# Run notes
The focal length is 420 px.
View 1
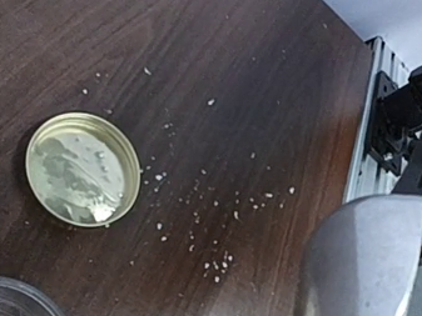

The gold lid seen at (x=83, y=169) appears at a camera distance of 29.6 cm.
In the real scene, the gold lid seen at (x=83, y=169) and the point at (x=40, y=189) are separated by 3.7 cm, point to point.
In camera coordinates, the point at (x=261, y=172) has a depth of 39.6 cm.
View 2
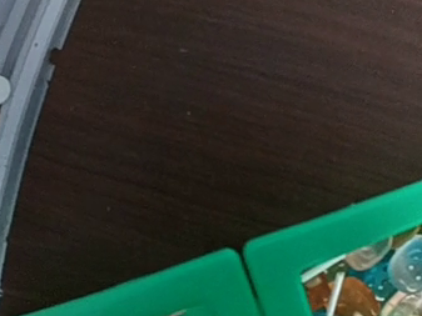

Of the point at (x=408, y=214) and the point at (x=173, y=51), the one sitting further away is the point at (x=173, y=51).
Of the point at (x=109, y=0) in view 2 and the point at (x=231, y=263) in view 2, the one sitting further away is the point at (x=109, y=0) in view 2.
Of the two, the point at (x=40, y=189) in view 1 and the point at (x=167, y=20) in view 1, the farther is the point at (x=167, y=20) in view 1.
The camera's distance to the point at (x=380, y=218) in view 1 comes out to 10.7 cm.
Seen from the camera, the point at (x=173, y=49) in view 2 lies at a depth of 18.3 cm.
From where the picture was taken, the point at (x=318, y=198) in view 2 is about 17.6 cm away.
